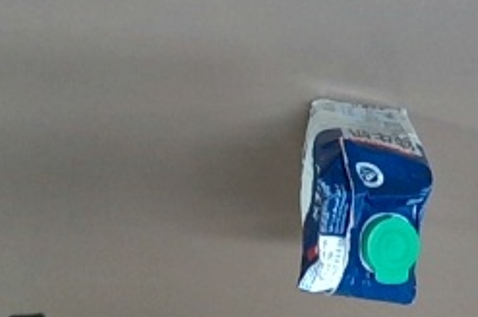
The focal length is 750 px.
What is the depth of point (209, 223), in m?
0.607
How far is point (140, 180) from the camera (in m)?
0.602
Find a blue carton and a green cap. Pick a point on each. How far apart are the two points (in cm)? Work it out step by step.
Blue carton: at (364, 163), depth: about 42.5 cm
Green cap: at (389, 240), depth: about 40.1 cm
Difference in the image plane: about 4.0 cm
Depth difference = 42.5 - 40.1 = 2.4 cm
Total distance = sqrt(difference in the image plane^2 + depth difference^2) = sqrt(4.0^2 + 2.4^2) = 4.7 cm
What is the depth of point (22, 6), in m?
0.586
